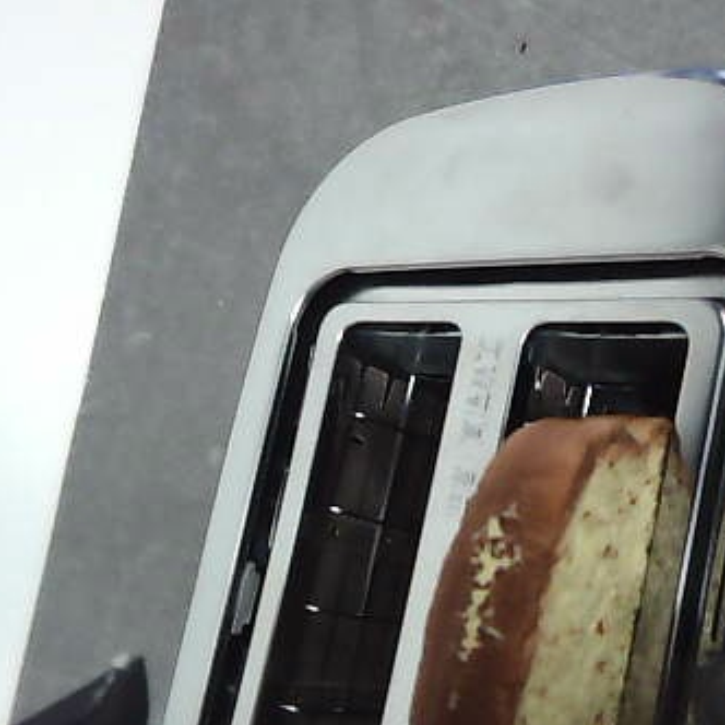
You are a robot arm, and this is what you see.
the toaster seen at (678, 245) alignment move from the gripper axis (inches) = right 2.0 and up 1.9
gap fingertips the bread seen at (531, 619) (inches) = 1.0
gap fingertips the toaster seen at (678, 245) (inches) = 4.3
